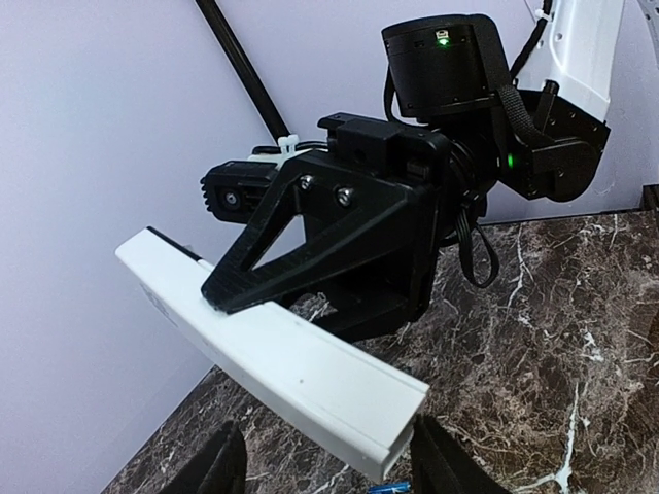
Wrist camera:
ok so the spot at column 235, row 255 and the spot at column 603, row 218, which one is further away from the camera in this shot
the spot at column 603, row 218

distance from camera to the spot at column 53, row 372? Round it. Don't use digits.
forty-four centimetres

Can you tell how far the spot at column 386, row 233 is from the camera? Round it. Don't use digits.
thirteen centimetres

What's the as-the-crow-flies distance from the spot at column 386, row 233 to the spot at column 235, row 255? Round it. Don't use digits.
five centimetres

